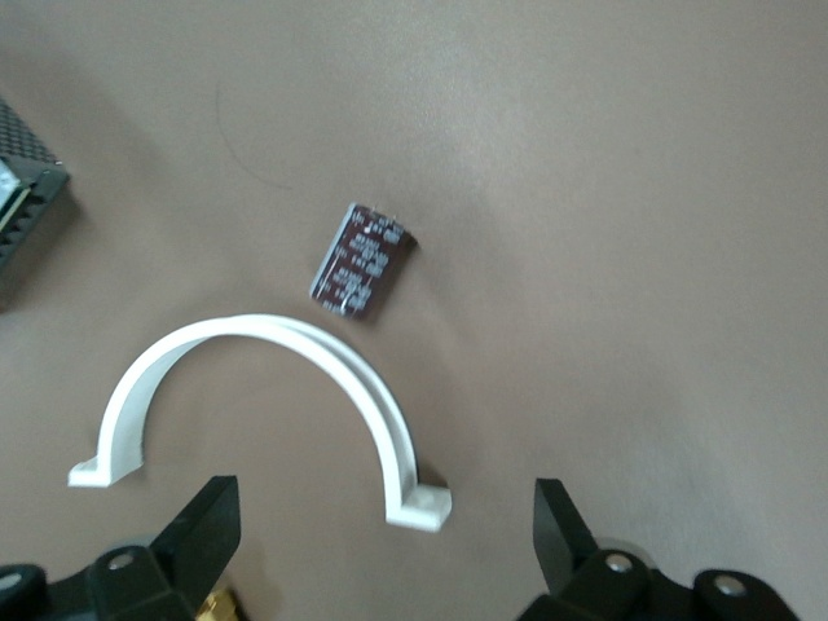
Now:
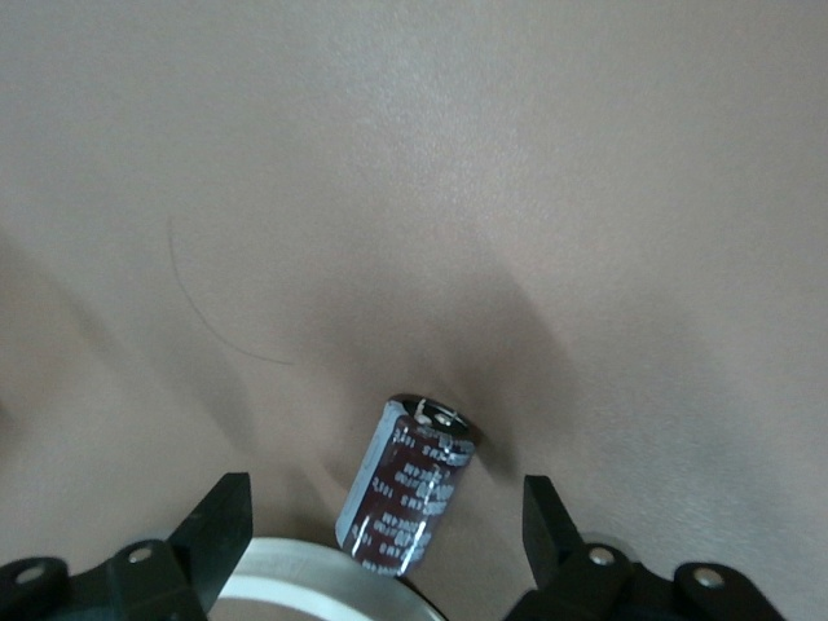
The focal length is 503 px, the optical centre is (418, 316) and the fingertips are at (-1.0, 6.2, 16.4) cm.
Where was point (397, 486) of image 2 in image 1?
[350, 249]
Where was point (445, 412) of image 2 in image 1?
[391, 217]
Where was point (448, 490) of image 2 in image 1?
[384, 259]
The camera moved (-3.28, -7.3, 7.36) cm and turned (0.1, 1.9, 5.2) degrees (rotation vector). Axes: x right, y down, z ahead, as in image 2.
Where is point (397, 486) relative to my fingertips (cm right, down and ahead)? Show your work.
Same point in image 1: (350, 249)
Lens distortion: small
With the camera's turn undone = (350, 249) rotated by (-0.1, -1.9, -5.2) degrees = (327, 257)
Parallax in y = 257 - 486 = -229 px
Pixels from centre = 257 - 316 = -59 px
Depth = (focal length * move down - pixels from centre * move ahead) / parallax = (503 * (-7.3) - (-59) * 7.36) / (-229) = (-3671.9 - (-434.24)) / (-229) = -3237.66 / (-229) = 14.1 cm
Right of the camera = (x - centre x) * depth / focal length = (397 - 418) * 14.1 / 503 = -0.6 cm
Down from the camera = (y - centre y) * depth / focal length = (486 - 316) * 14.1 / 503 = 4.8 cm
Offset = (right, down, depth) - fingertips = (-0.6, 4.8, 14.1) - (-1.0, 6.2, 16.4) = (0.4, -1.4, -2.3) cm
Between the fingers? maybe
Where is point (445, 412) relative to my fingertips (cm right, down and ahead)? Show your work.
Same point in image 1: (391, 217)
Lens distortion: small
With the camera's turn undone = (391, 217) rotated by (-0.1, -1.9, -5.2) degrees = (365, 221)
Parallax in y = 221 - 412 = -191 px
Pixels from centre = 221 - 316 = -95 px
Depth = (focal length * move down - pixels from centre * move ahead) / parallax = (503 * (-7.3) - (-95) * 7.36) / (-191) = (-3671.9 - (-699.2)) / (-191) = -2972.7 / (-191) = 15.6 cm
Right of the camera = (x - centre x) * depth / focal length = (445 - 418) * 15.6 / 503 = 0.8 cm
Down from the camera = (y - centre y) * depth / focal length = (412 - 316) * 15.6 / 503 = 3.0 cm
Offset = (right, down, depth) - fingertips = (0.8, 3.0, 15.6) - (-1.0, 6.2, 16.4) = (1.8, -3.2, -0.8) cm
Between the fingers? no
